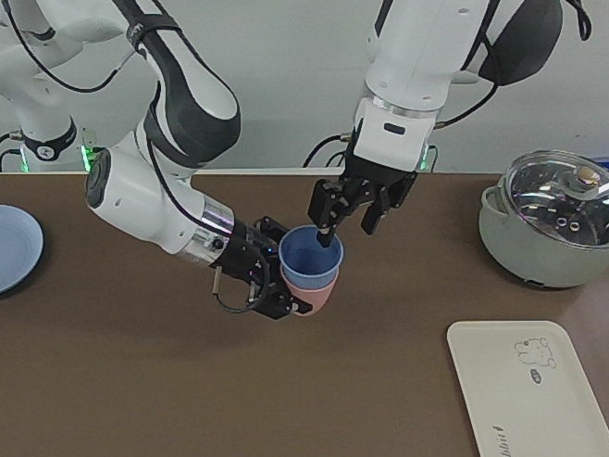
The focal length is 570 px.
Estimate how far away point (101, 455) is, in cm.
88.1
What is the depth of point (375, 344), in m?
1.01
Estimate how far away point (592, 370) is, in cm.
98.3
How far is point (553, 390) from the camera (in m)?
0.95
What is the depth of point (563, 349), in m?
1.00
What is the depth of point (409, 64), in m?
0.54
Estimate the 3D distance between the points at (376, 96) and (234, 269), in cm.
27.8
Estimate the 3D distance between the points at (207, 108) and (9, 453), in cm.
60.8
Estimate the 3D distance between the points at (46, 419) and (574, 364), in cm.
89.9
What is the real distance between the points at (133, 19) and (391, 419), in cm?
70.0
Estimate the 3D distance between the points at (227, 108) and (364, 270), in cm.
54.8
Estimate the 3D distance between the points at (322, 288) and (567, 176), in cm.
57.1
